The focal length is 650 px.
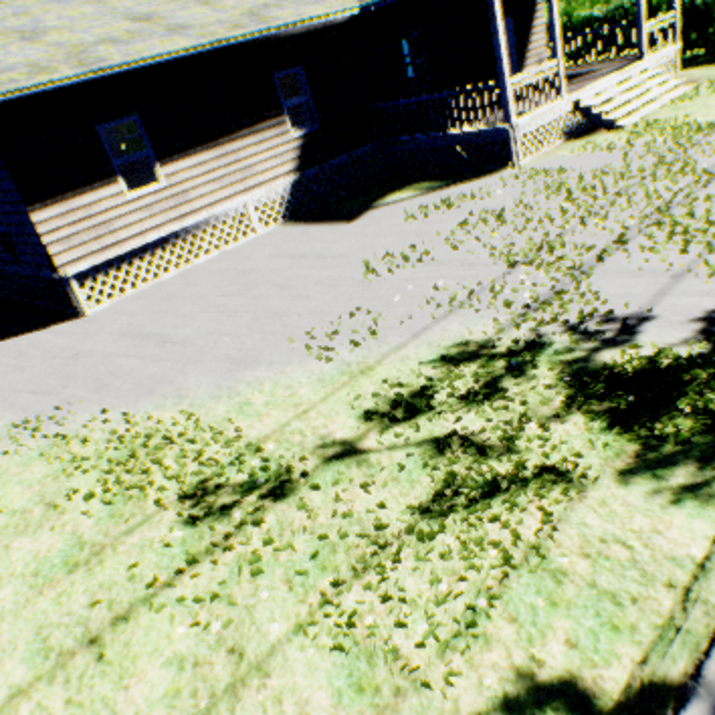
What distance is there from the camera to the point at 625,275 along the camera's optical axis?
30.2 ft

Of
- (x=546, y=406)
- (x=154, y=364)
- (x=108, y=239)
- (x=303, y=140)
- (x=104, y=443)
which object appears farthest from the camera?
(x=303, y=140)

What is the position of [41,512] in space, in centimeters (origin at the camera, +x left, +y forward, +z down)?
(369, 773, 185)

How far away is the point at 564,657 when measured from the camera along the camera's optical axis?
160 inches

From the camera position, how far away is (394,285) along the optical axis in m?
11.5

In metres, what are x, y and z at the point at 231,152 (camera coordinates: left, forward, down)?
(3.12, 17.02, -5.08)

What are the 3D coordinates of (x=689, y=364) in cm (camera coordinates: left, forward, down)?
(-354, 667, 9)

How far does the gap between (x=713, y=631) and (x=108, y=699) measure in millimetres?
4365

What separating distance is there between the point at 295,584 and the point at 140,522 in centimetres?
237

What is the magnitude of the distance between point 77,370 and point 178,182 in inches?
242

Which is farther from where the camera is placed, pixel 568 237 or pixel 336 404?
pixel 568 237

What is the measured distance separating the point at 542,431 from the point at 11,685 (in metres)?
5.20

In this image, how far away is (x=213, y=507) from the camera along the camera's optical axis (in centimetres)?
679

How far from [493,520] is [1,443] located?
787cm

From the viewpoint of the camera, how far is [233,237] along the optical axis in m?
17.4

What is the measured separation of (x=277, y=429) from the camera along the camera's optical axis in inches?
313

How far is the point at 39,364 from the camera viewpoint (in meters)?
12.9

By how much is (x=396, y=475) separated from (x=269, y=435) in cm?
208

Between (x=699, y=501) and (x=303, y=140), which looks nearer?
(x=699, y=501)

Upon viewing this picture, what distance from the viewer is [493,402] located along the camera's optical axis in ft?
23.4

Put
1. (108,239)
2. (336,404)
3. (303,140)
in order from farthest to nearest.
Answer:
(303,140) → (108,239) → (336,404)

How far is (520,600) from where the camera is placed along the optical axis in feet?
15.0

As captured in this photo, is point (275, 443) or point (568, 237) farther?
point (568, 237)
